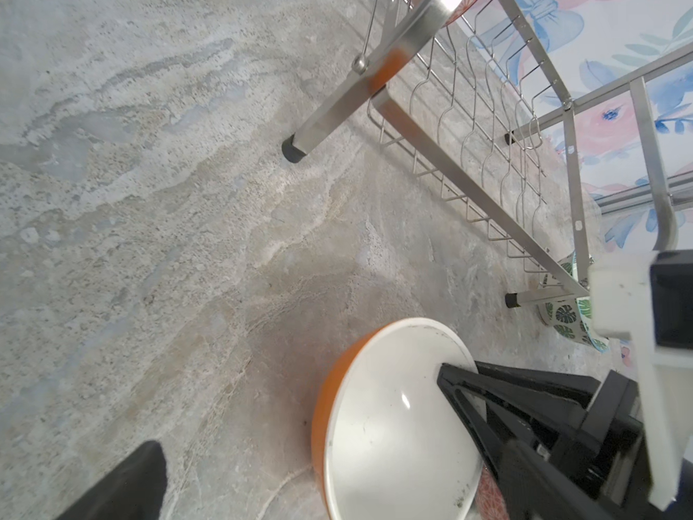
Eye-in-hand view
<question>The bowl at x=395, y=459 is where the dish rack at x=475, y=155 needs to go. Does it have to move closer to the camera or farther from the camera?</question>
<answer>Closer</answer>
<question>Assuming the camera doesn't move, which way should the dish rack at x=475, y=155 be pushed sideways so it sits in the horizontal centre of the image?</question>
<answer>Left</answer>
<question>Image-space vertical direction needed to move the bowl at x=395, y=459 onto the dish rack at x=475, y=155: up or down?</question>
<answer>Up</answer>
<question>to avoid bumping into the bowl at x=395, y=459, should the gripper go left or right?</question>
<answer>Left</answer>
